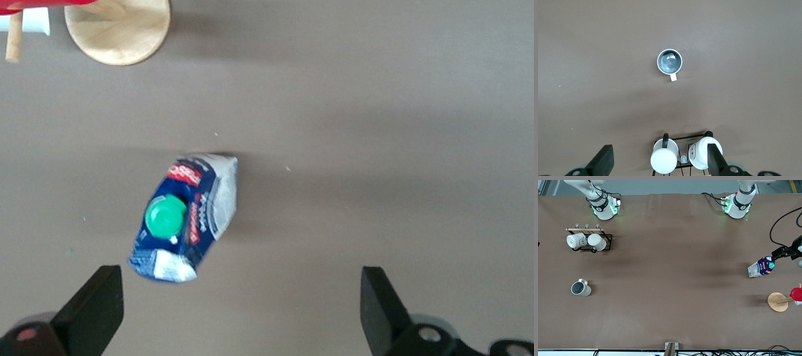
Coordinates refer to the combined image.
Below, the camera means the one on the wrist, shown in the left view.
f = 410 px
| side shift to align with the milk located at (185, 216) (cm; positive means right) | -5.9 |
